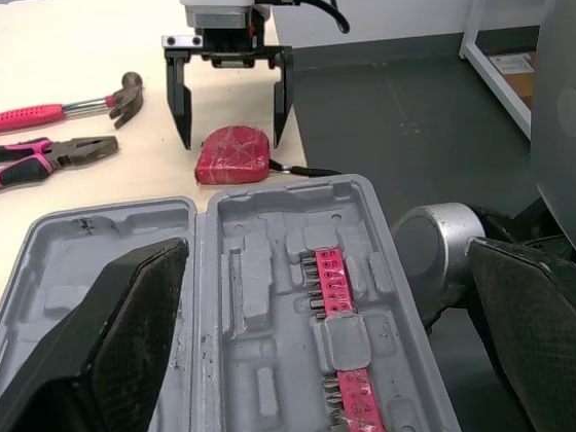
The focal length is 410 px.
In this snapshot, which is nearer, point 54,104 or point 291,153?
point 291,153

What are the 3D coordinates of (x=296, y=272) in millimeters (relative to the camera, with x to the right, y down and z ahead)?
(6, 36, 256)

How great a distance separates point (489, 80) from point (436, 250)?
1412 millimetres

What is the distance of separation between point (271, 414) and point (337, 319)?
0.060 m

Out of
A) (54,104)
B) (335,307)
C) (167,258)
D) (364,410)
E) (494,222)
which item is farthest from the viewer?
(54,104)

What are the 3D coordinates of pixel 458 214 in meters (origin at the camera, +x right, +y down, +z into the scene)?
(0.146, -0.001, 0.343)

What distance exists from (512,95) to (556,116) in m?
1.378

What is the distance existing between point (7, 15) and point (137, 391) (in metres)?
0.697

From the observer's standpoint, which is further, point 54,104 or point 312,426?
point 54,104

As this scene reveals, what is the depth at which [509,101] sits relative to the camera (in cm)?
137.3

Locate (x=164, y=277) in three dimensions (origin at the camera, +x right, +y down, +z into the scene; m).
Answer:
(-0.025, 0.013, 0.083)

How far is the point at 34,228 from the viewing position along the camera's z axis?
282 millimetres

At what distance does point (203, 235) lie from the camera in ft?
0.889

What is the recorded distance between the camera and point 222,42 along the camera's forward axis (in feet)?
0.931

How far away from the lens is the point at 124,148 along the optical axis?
36.5 cm

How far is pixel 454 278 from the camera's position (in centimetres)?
32.7

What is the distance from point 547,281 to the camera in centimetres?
7.0

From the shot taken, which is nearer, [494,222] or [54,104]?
[494,222]

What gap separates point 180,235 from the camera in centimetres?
28.4

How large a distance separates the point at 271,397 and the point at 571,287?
174 mm

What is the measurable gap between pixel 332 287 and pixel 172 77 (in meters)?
0.199

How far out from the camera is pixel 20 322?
246mm

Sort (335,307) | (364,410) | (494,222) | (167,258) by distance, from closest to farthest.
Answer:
(167,258) → (364,410) → (335,307) → (494,222)
